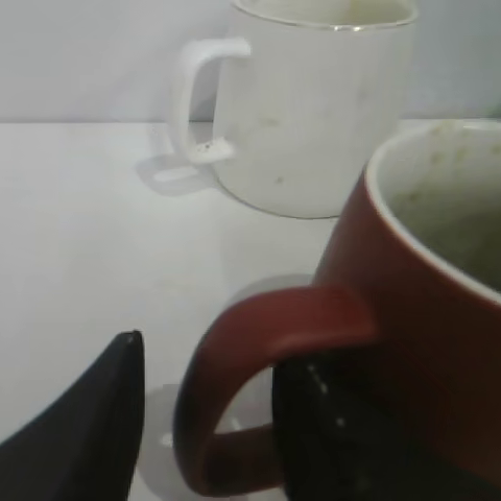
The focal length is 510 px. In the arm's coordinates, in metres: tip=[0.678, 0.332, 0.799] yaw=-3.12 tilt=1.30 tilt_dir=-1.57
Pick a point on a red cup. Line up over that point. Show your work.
Red cup: pixel (446, 344)
Where the gripper would land: (208, 384)
Error right in the image ≈ 0.035 m
Error up in the image ≈ -0.019 m (measured in the arm's xy plane; from this camera angle, the point appears above the landing spot)
Image right, in the arm's axes = (cos(yaw), sin(yaw)) = (cos(-3.12), sin(-3.12)) = (-1.000, -0.022)
Image up, in the arm's axes = (-sin(yaw), cos(yaw)) = (0.022, -1.000)
Move = error right × image right + error up × image up = 0.035 × (-1.000, -0.022) + (-0.019) × (0.022, -1.000) = (-0.035, 0.018) m
New position = tip + move = (0.678, 0.332) + (-0.035, 0.018) = (0.643, 0.350) m
Distance to move = √((-0.035)² + 0.018²) = 0.039 m
Lined up before the move (within 0.02 m)? 0.039 ≥ 0.02, so no
